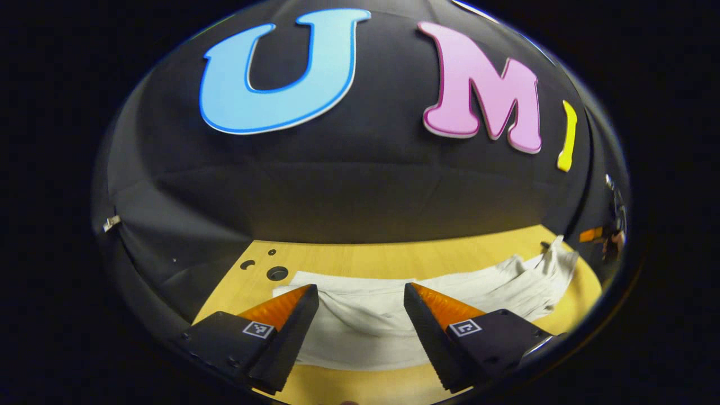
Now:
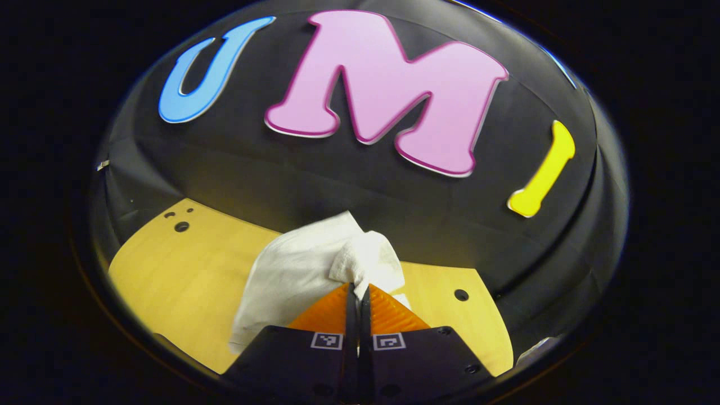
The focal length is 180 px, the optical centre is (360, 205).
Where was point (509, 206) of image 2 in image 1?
[558, 166]
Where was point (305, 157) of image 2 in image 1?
[456, 155]
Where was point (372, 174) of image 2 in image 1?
[497, 162]
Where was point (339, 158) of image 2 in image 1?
[480, 152]
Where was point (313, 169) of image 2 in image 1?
[461, 165]
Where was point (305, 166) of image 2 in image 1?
[455, 163]
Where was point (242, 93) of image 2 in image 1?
[380, 90]
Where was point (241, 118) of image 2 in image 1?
[384, 119]
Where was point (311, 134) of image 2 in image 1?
[462, 134]
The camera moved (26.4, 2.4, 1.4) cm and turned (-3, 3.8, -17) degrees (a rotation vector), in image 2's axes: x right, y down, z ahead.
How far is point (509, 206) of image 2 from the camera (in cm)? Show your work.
In image 1: (558, 166)
Lens distortion: too large to triangulate
Depth by eye ≈ 29.9 cm
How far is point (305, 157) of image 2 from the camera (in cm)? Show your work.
In image 1: (456, 155)
Lens distortion: too large to triangulate
Depth by eye ≈ 26.9 cm
